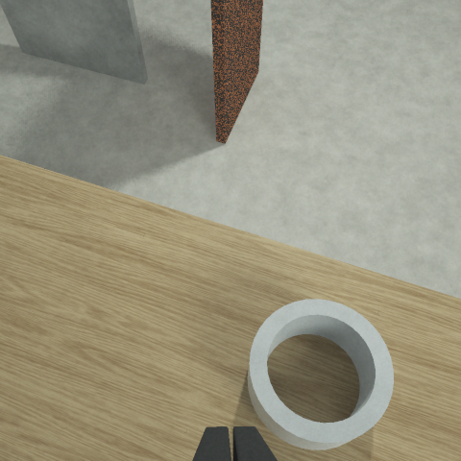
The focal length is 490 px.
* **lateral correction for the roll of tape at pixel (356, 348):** Right.
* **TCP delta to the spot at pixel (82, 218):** 12.7 cm left, 5.1 cm up, 36.2 cm forward.
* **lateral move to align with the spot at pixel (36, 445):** 13.6 cm left.
